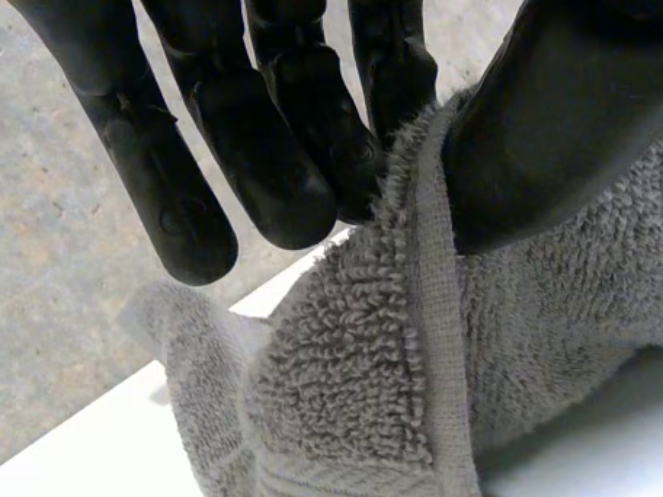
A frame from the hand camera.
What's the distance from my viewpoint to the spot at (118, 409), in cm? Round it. 50 cm
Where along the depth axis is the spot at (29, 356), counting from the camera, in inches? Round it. 21 in
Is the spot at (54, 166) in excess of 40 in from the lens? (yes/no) No
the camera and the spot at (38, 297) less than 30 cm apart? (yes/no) No
